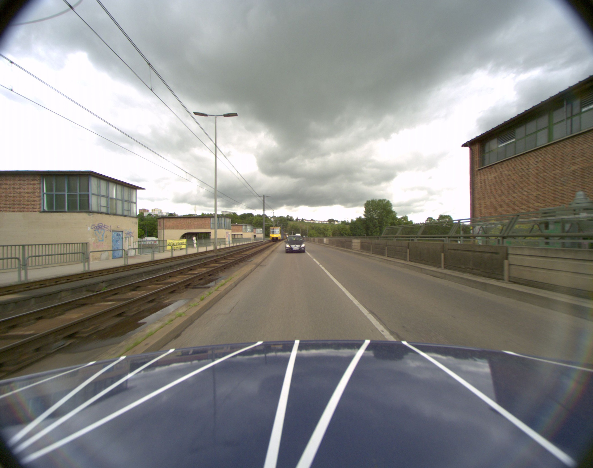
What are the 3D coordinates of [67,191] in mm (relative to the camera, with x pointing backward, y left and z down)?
(-12689, 14016, -2748)

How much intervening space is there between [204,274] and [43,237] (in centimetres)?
1220

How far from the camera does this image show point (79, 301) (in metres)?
5.28

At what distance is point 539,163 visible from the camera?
12.2m

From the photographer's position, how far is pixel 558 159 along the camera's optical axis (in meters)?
11.3

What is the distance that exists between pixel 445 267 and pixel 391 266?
2.83 m

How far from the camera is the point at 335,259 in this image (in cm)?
1358

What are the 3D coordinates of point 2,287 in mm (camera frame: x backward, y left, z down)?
(-7188, 10191, 1780)

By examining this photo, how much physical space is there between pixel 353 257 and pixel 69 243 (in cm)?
1781

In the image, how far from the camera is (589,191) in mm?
10157

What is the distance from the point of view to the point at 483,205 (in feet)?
51.6

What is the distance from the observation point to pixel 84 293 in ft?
17.9

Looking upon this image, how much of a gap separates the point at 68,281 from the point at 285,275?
787 cm

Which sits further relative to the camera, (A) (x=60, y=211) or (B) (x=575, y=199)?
(A) (x=60, y=211)

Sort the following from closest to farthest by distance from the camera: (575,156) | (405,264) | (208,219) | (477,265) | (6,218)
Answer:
1. (477,265)
2. (405,264)
3. (575,156)
4. (6,218)
5. (208,219)

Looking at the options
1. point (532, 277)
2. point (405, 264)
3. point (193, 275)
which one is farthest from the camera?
point (405, 264)

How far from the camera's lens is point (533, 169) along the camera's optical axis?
41.0 ft

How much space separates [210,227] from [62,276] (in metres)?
31.6

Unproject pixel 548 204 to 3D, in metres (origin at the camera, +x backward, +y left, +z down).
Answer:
(-11.74, -14.15, -1.77)

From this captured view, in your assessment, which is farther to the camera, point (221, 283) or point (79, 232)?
point (79, 232)

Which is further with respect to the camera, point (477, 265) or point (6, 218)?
point (6, 218)

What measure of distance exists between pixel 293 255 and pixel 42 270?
14.0m

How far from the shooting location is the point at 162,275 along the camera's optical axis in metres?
8.41
